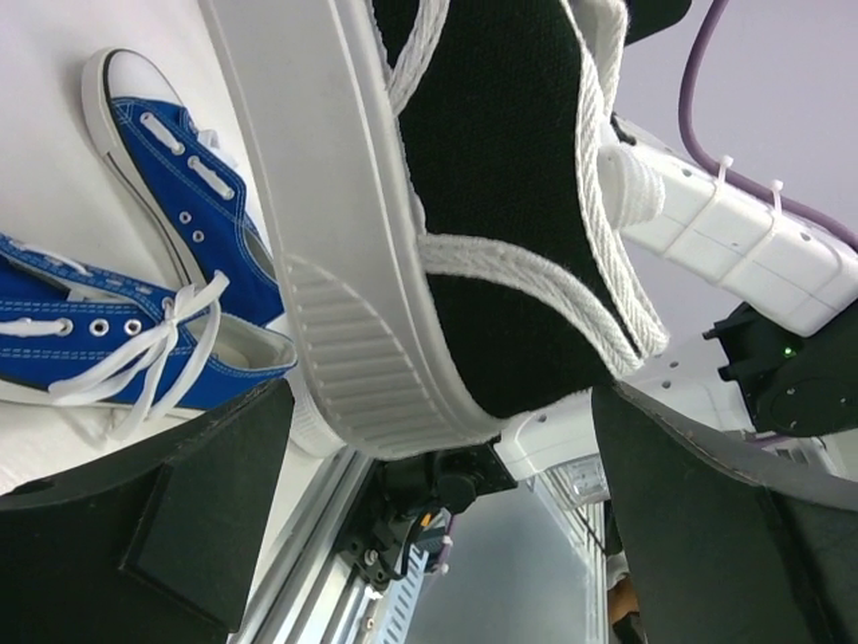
> Compare the depth of the white sole near (385, 385) and the blue shoe near (174, 164); which is closer to the camera? Answer in a sentence.
The closer one is the white sole.
> Now find how far the white sole near (385, 385) is from the black-and-white sneaker near (477, 173). Tell me briefly.
Close to 5.0 centimeters.
> For my lab report, what is the width of the blue shoe near (174, 164)? Tell me briefly.
Close to 7.9 centimeters.
> Okay, and how long is the blue shoe near (174, 164)? Tell me briefly.
Roughly 24.4 centimeters.
